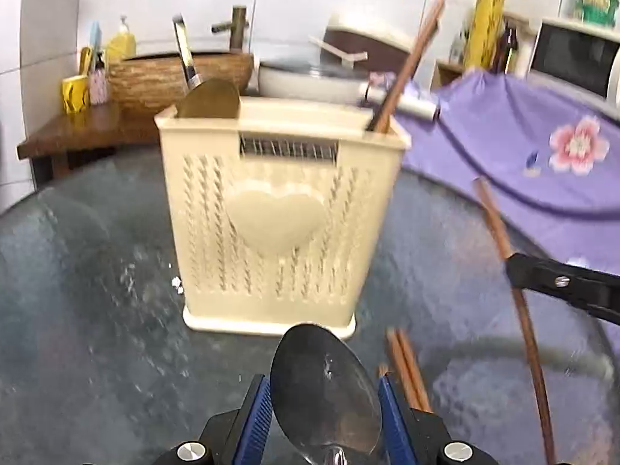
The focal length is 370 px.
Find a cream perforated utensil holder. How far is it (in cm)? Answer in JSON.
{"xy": [279, 196], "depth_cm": 20.4}
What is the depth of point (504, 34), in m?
0.87
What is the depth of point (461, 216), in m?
0.51
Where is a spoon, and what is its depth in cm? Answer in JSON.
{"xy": [322, 392], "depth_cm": 12.7}
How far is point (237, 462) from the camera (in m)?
0.07
